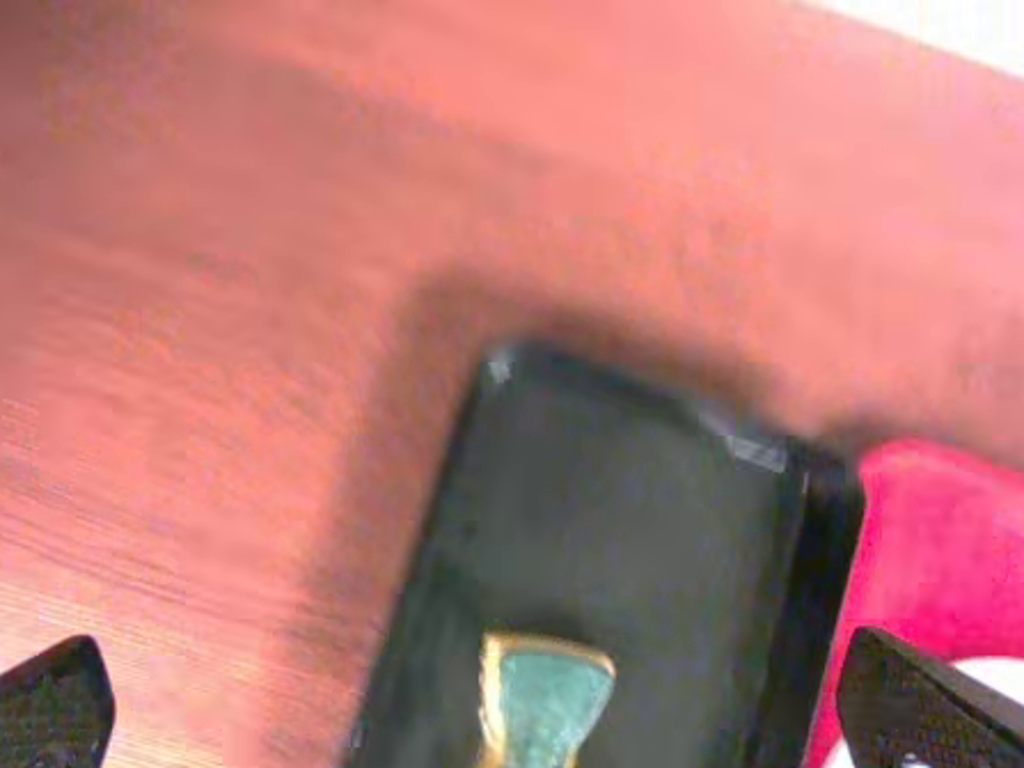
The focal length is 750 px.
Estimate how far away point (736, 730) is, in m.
0.350
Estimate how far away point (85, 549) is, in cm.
33.5
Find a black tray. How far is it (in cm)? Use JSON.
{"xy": [640, 533], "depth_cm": 36.0}
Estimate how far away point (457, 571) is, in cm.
34.8
